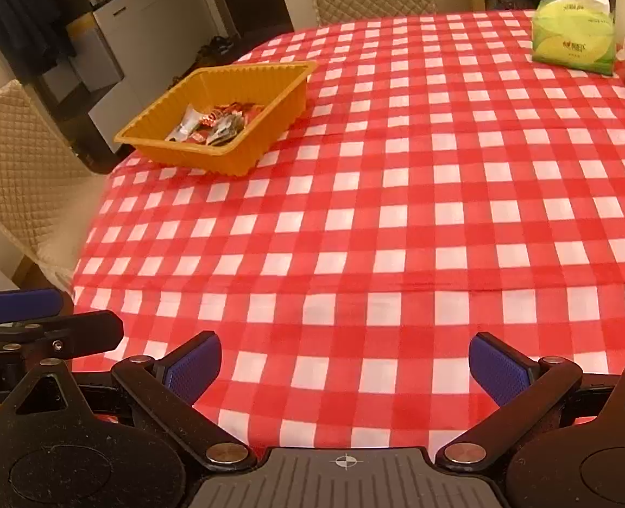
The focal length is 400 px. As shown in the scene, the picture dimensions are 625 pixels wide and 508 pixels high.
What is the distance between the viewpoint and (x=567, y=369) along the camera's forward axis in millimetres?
80

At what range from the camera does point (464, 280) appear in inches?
12.46

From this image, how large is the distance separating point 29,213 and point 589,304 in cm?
153.6

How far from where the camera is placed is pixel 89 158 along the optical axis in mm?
2167

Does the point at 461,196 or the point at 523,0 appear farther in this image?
the point at 523,0

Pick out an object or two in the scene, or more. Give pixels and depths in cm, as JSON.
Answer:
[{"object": "green tissue pack", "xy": [572, 32], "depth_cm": 42.3}, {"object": "orange ribbed tray", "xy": [287, 102], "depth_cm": 50.8}]

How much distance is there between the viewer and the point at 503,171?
383 millimetres

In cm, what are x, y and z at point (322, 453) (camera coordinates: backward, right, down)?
(-5.9, 0.1, 3.2)

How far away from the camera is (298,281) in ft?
1.205

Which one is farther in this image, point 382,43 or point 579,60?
point 382,43

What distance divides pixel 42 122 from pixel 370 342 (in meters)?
1.448

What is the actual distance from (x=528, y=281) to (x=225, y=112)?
500mm

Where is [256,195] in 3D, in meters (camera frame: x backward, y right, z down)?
(-0.470, -0.067, -0.069)

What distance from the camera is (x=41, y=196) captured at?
3.987ft

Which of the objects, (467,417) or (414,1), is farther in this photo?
(414,1)

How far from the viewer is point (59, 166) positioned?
1266mm

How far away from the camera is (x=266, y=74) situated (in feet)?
1.872

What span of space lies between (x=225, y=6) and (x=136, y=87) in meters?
1.301
